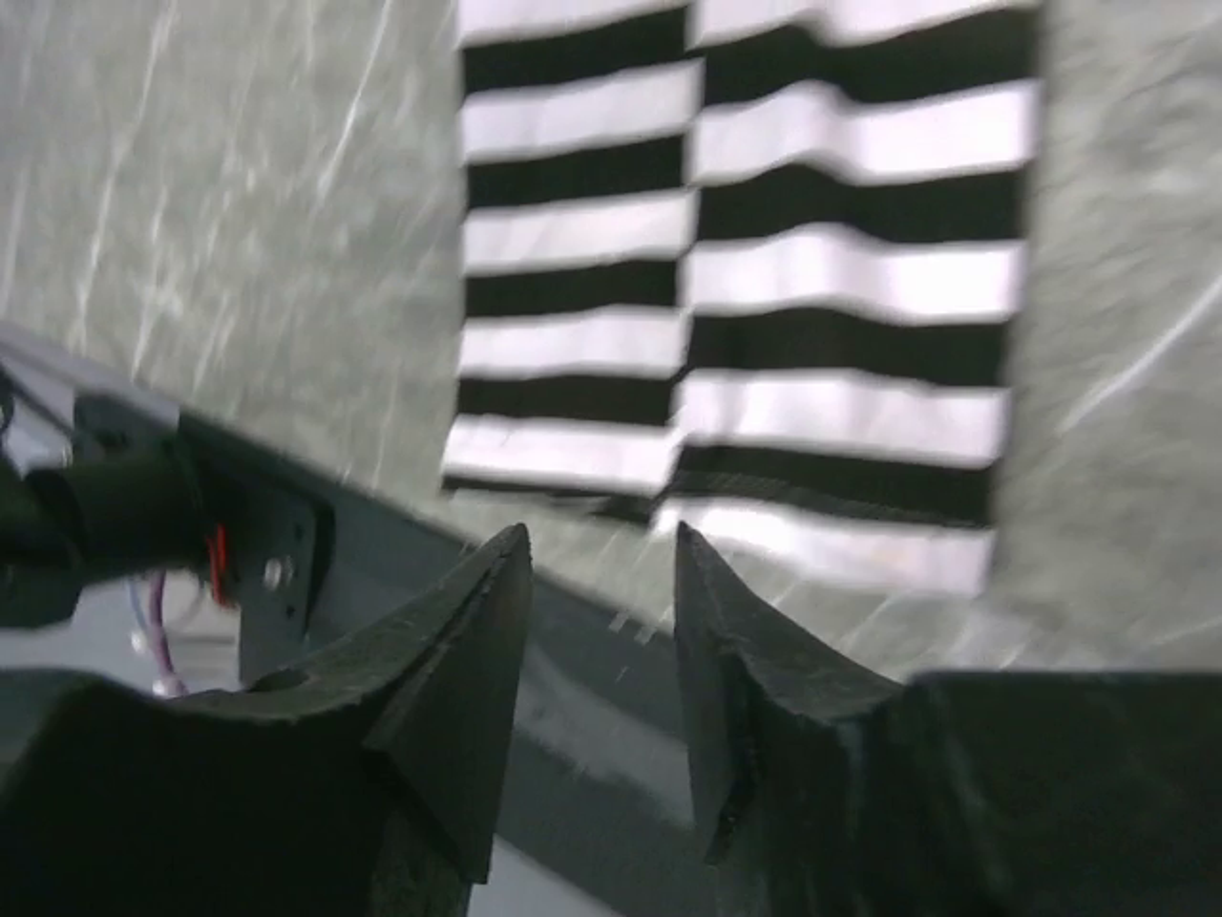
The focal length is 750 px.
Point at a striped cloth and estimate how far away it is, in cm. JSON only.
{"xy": [745, 247], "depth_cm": 23.3}
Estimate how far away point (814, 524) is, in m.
0.236
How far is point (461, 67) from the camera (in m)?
0.277
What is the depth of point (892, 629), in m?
0.230
